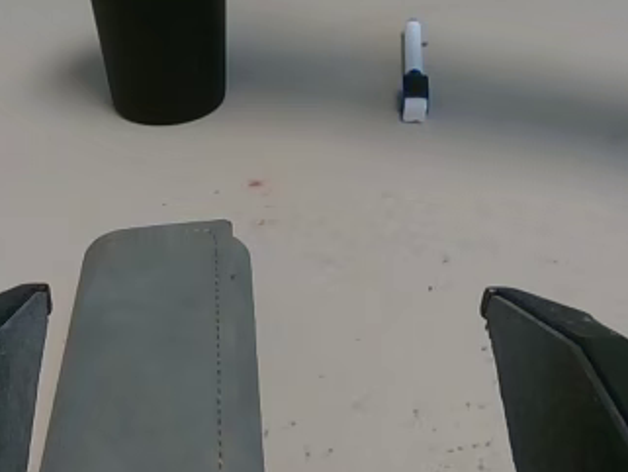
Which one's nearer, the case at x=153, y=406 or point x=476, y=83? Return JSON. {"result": "case at x=153, y=406"}
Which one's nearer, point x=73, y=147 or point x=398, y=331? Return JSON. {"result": "point x=398, y=331"}
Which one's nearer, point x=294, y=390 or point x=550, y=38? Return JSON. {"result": "point x=294, y=390"}
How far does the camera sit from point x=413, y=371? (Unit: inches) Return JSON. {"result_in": 9.8}
